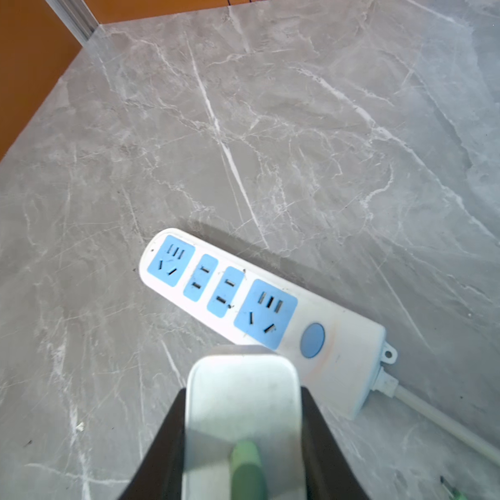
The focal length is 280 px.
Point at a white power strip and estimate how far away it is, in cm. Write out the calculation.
Position in the image: (244, 303)
Opposite edges: (156, 234), (376, 380)
Span in the image = √((376 − 156)² + (380 − 234)²) = 264 px
Physical span ≈ 18.7 cm
Distance = focal length × physical span / span in the image = 280 × 18.7 / 264 = 19.8 cm
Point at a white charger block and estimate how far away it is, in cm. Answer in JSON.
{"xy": [242, 416], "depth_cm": 7.4}
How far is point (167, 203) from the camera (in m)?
0.292
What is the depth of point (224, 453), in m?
0.072
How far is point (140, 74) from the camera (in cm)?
41.4
